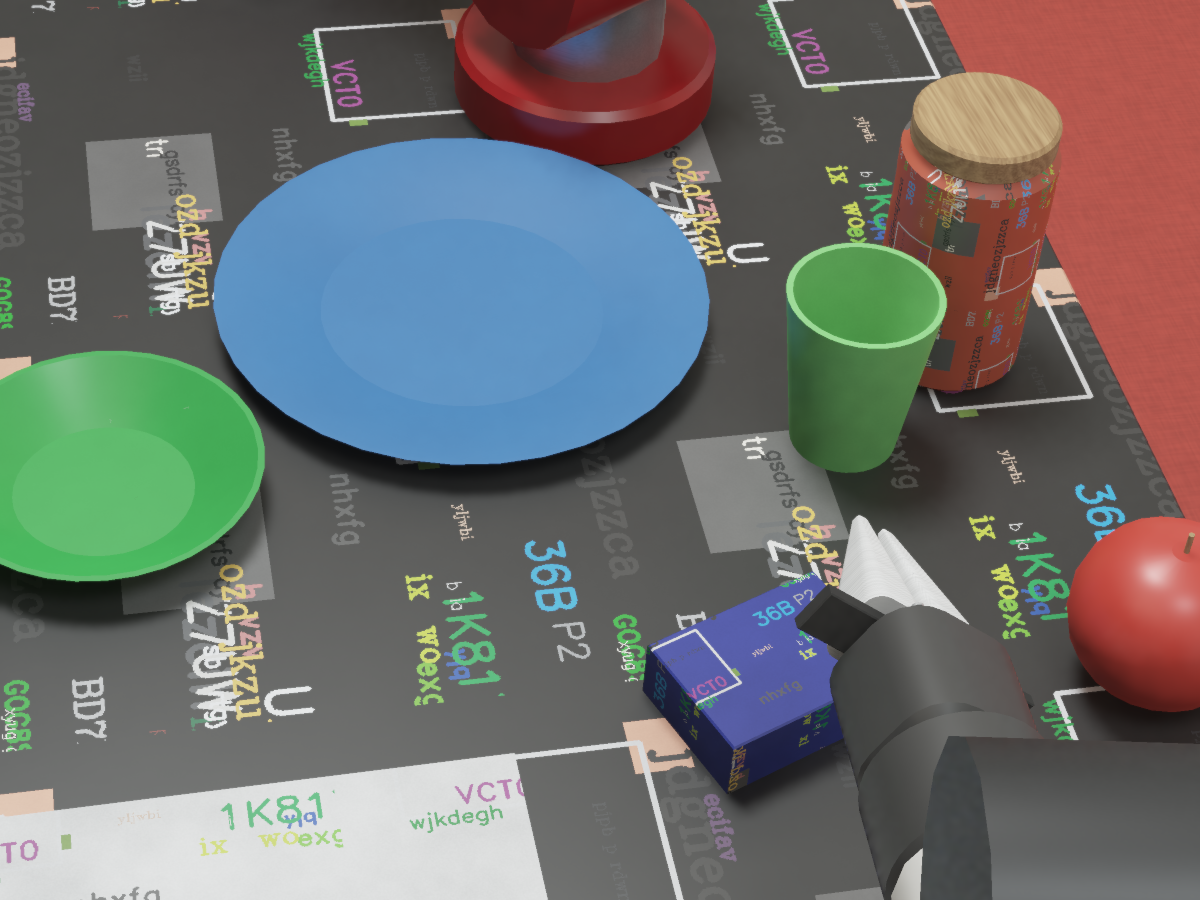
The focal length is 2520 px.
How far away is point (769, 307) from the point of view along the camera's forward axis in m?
1.246

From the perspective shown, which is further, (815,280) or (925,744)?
(815,280)

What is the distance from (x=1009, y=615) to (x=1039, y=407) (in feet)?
0.452

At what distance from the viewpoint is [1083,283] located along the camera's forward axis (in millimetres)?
2216

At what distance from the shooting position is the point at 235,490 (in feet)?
3.648

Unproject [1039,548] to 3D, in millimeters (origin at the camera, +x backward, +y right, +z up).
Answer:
(-1138, 199, -45)

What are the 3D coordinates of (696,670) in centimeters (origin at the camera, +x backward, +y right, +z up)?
(-103.5, 4.0, -9.1)

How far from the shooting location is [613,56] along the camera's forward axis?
1302mm

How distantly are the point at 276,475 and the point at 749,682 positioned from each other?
25.1 centimetres

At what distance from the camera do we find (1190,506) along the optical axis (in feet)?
6.644

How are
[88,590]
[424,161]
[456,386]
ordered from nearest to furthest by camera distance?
[88,590] < [456,386] < [424,161]

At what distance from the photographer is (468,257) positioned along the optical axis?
1.253m

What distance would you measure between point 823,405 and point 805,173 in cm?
22.7

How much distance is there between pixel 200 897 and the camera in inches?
38.50

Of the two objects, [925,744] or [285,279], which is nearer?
[925,744]

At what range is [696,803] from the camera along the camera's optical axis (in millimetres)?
1024

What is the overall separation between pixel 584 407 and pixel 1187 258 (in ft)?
3.978
